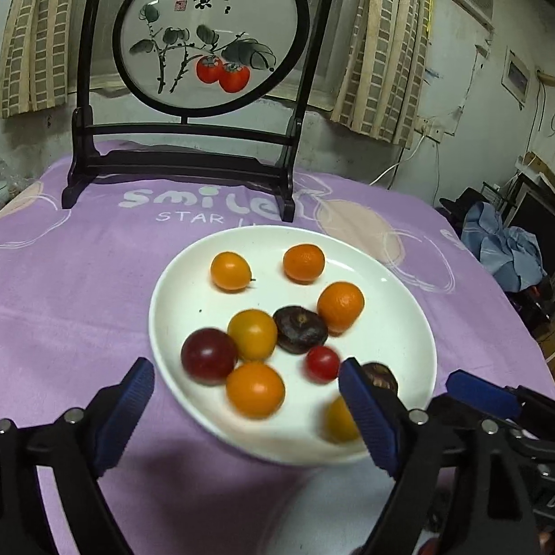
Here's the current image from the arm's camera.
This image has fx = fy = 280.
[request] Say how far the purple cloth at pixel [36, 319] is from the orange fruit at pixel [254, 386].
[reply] Around 198 mm, point to point.
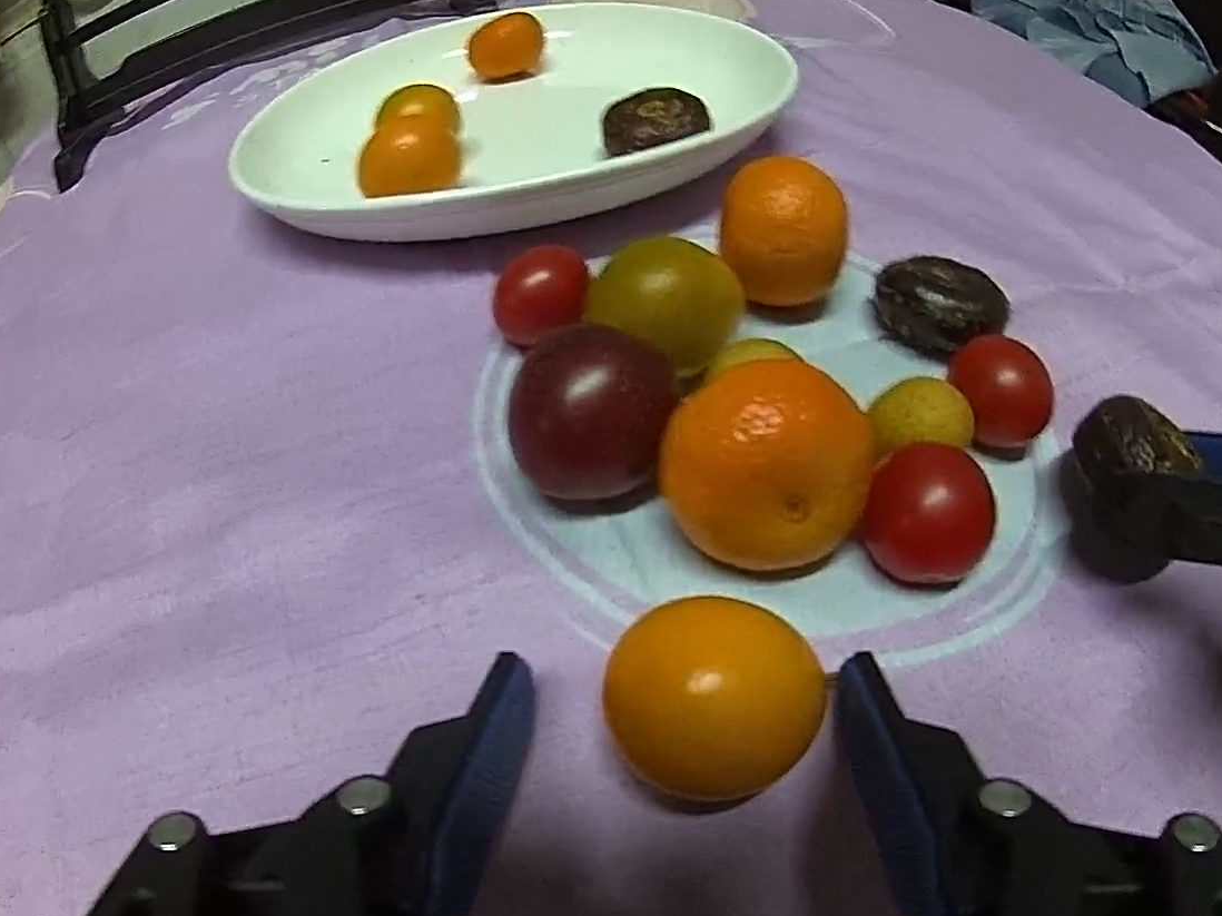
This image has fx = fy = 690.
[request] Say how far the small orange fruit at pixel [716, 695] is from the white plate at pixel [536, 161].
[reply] Around 230 mm, point to point.
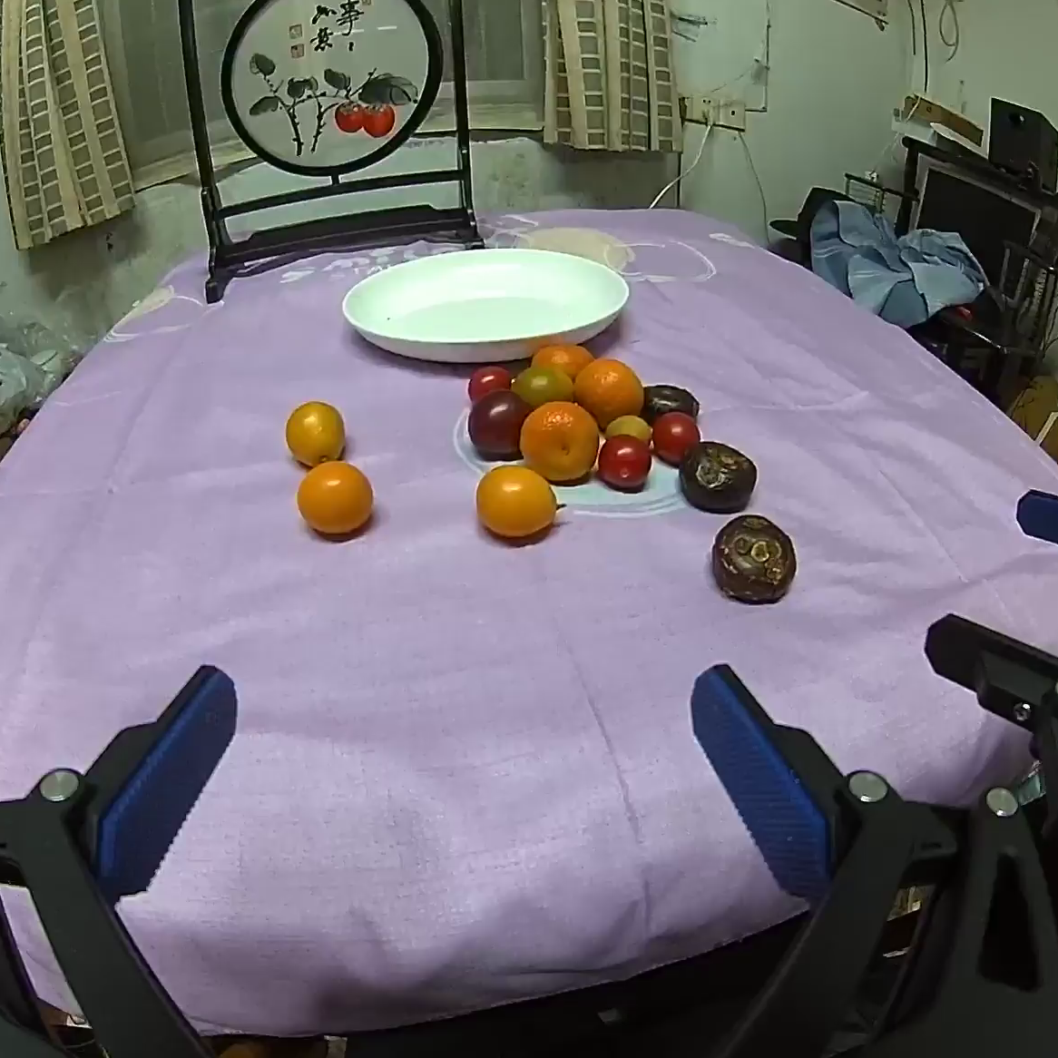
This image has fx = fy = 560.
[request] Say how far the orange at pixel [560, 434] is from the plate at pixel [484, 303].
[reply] Around 277 mm, point to point.
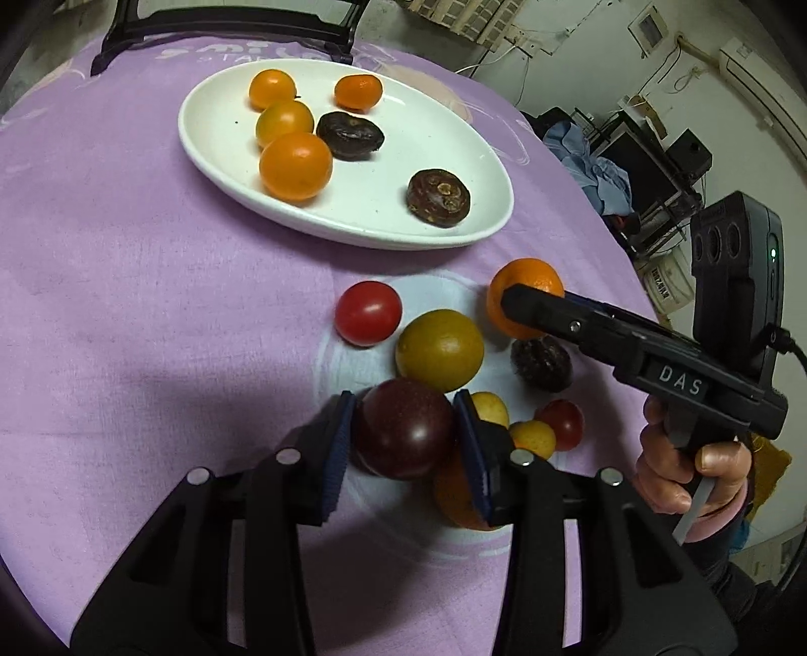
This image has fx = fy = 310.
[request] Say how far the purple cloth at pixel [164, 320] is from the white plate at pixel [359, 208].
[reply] Around 123 mm, point to point.
